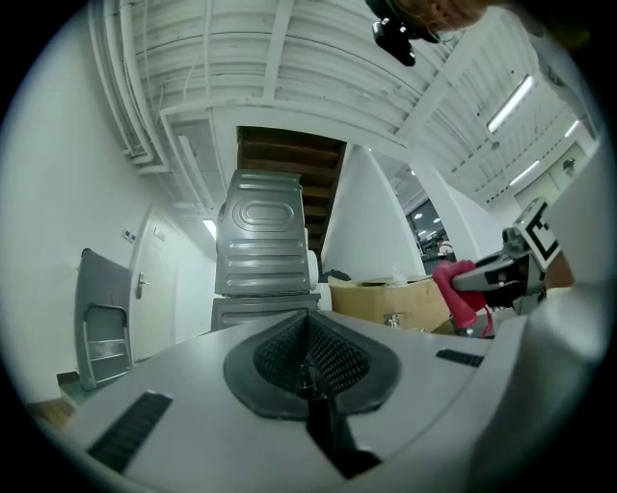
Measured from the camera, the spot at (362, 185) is 1.53 metres away.
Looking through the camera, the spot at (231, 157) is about 1.43 metres away.
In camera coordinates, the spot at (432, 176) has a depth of 1.39 metres.
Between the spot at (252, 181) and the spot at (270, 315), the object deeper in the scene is the spot at (252, 181).
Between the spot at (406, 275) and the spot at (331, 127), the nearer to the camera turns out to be the spot at (406, 275).
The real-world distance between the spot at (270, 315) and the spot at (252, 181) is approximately 0.82 metres.
